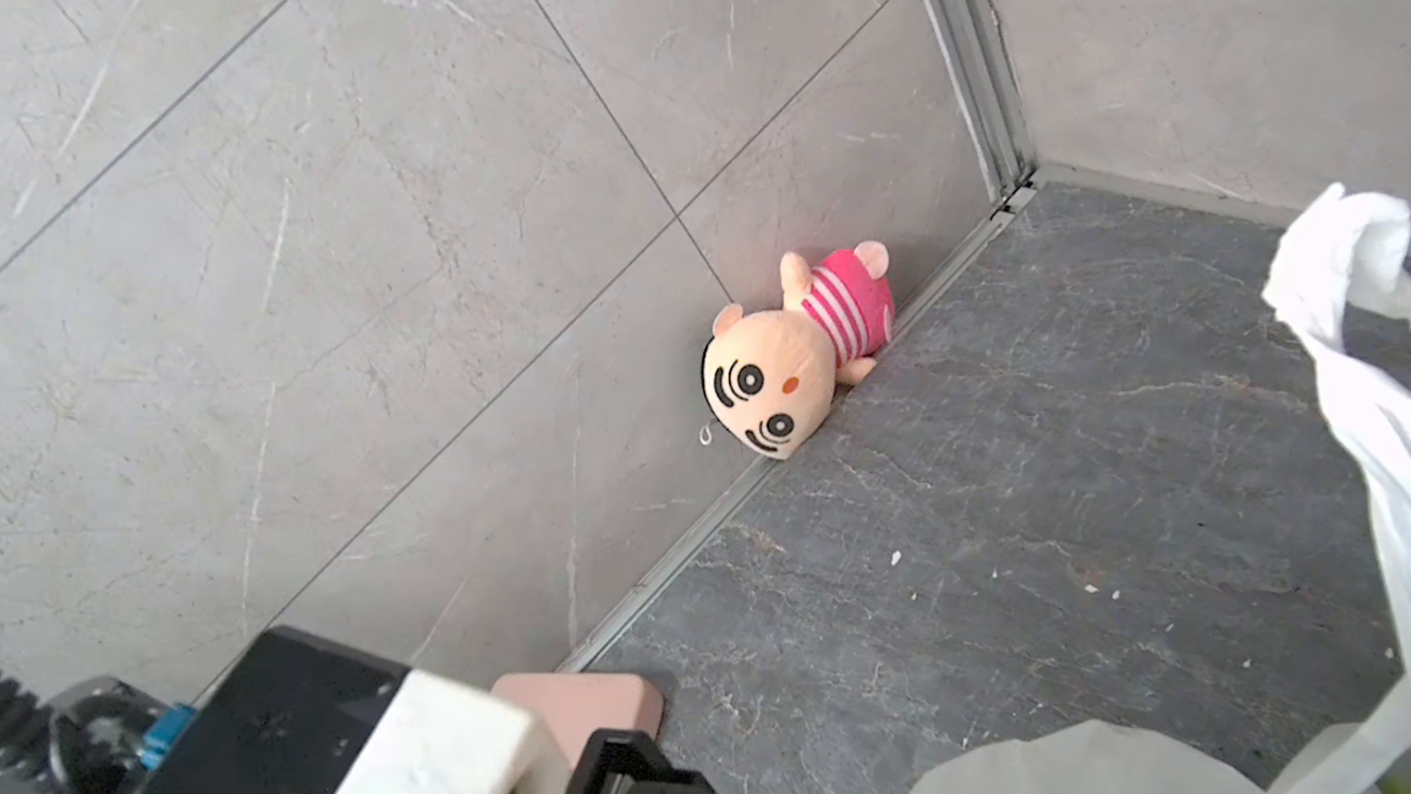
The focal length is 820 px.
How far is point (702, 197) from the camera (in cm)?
63.7
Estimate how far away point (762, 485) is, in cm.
68.4
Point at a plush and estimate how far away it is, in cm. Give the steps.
Location: (779, 356)
Endpoints: (719, 422), (885, 247)
Apparent span = sqrt((885 - 719)^2 + (422 - 247)^2) = 241 px
Actual span ≈ 19.1 cm
Distance = focal length * actual span / apparent span = 820 * 19.1 / 241 = 65.0 cm
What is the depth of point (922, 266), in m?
0.764
